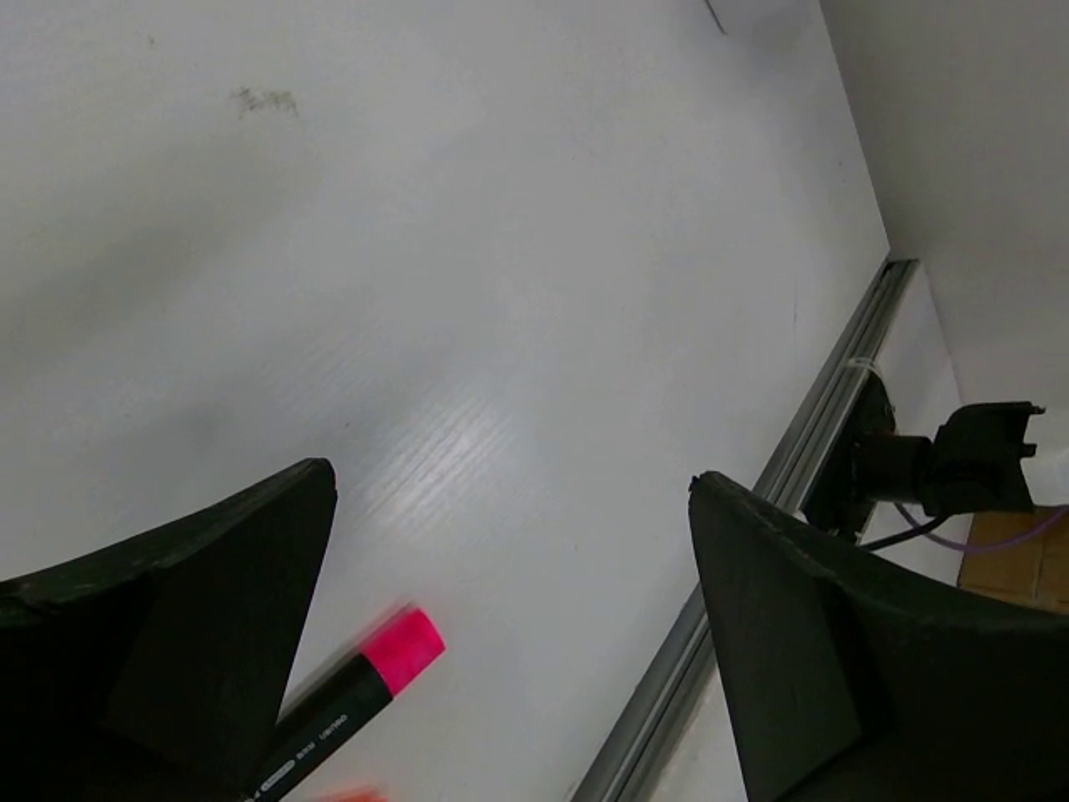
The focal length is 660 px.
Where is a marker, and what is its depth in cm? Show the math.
Pixel: (395, 655)
Endpoints: (319, 686), (358, 729)
Apparent span = √((358 - 319)² + (729 - 686)²) = 58 px
True span ≈ 2.5 cm
Distance from the camera = focal length · true span / apparent span = 660 · 2.5 / 58 = 28.4 cm
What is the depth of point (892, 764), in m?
0.068
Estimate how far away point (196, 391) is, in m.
0.247
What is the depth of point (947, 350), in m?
0.807
